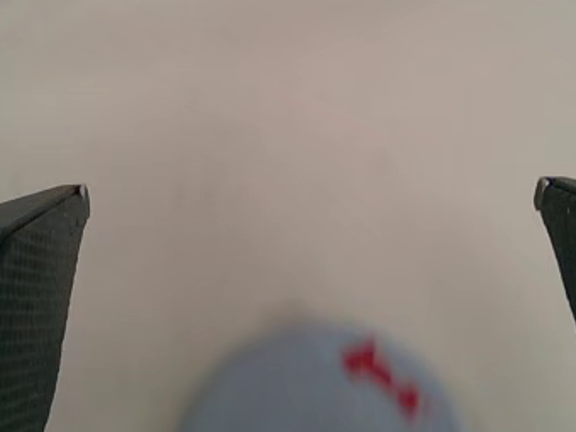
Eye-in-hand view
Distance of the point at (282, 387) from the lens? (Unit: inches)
4.8
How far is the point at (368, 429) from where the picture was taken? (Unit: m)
0.117
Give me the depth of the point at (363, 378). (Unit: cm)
12.2
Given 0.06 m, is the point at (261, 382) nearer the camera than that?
No.
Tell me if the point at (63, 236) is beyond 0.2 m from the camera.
No.
